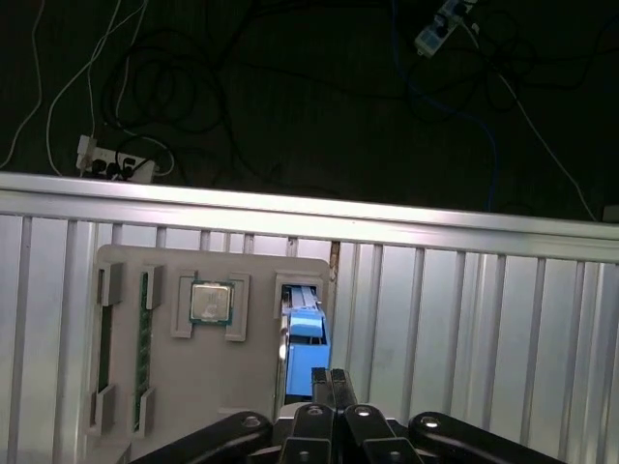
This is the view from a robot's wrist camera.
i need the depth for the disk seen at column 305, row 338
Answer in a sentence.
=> From the lens, the disk seen at column 305, row 338 is about 19.6 centimeters away.
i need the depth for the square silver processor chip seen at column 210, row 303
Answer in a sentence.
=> From the lens, the square silver processor chip seen at column 210, row 303 is about 33.0 centimeters away.
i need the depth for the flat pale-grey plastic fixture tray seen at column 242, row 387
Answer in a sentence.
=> From the lens, the flat pale-grey plastic fixture tray seen at column 242, row 387 is about 34.5 centimeters away.
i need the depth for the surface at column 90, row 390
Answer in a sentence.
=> From the lens, the surface at column 90, row 390 is about 32.4 centimeters away.
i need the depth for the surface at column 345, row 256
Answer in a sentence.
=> From the lens, the surface at column 345, row 256 is about 35.7 centimeters away.
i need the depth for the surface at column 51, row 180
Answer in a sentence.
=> From the lens, the surface at column 51, row 180 is about 34.1 centimeters away.
